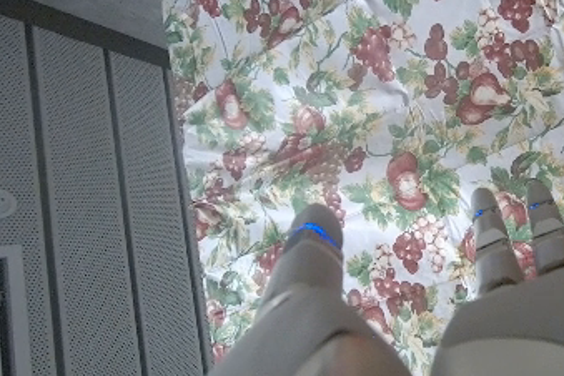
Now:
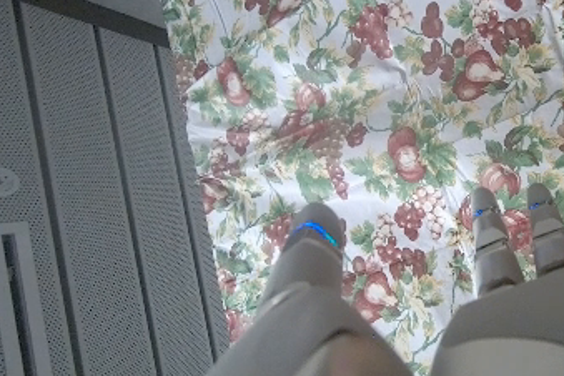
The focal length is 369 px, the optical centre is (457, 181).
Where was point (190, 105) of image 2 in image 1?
[187, 128]
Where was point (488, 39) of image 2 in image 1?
[494, 61]
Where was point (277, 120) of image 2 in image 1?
[274, 144]
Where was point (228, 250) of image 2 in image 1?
[219, 279]
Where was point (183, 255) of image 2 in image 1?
[181, 280]
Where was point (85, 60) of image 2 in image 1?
[93, 83]
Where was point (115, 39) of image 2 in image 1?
[125, 63]
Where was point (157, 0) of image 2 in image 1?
[162, 23]
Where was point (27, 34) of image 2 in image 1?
[37, 57]
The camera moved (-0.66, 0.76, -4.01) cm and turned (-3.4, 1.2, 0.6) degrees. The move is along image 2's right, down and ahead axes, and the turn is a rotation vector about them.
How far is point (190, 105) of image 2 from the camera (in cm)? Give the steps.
Match in image 1: (187, 128)
Lens distortion: small, but non-square pixels can throw off triangulation
Depth by eye ≈ 77.9 cm
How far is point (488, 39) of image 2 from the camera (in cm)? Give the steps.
Match in image 1: (494, 61)
Lens distortion: small, but non-square pixels can throw off triangulation
Depth by eye ≈ 63.7 cm
